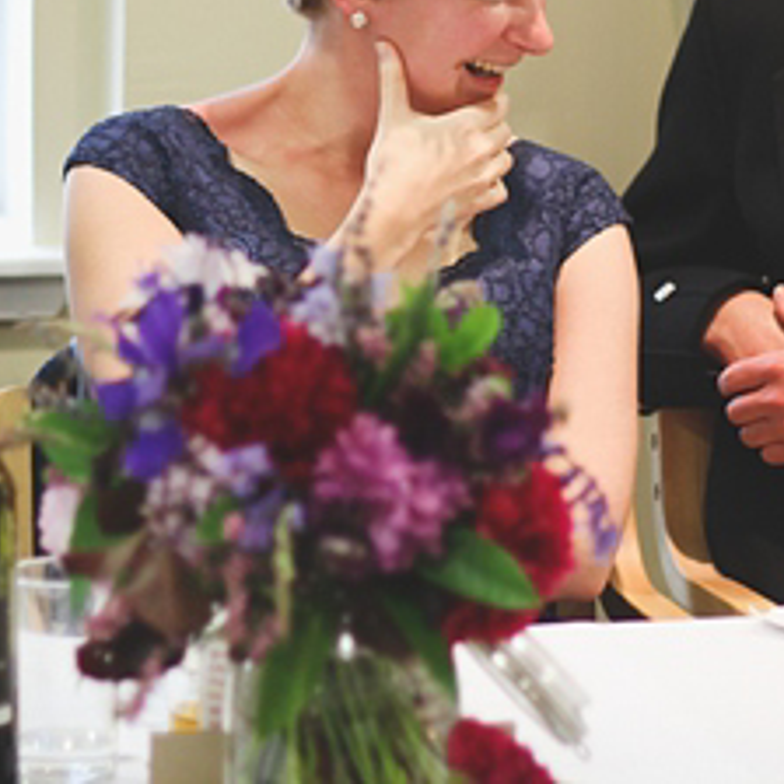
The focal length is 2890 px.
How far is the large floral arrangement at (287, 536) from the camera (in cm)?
155.0
